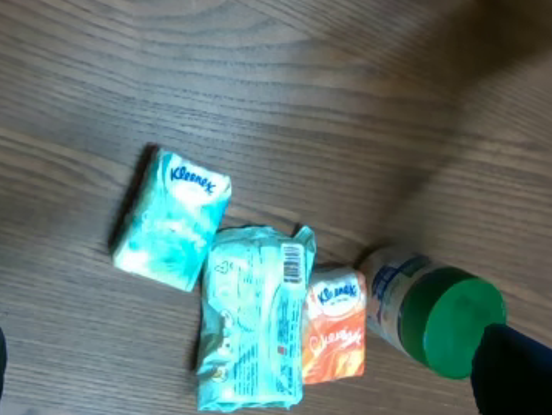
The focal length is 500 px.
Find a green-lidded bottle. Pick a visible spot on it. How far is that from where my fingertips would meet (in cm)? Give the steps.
Where the fingertips would meet: at (227, 344), depth ≈ 9.5 cm
Green-lidded bottle: at (435, 306), depth ≈ 30.0 cm
Ahead = object depth − fingertip depth = 30.0 − 9.5 = 20.5 cm
Right of the fingertips ≈ 12.3 cm
Down from the fingertips ≈ 5.0 cm
Straight-line distance = √(ahead² + right² + down²) = √(20.5² + 12.3² + 5.0²) = 24.4 cm
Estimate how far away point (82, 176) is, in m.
0.30
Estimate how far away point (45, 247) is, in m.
0.30
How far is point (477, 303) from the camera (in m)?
0.31
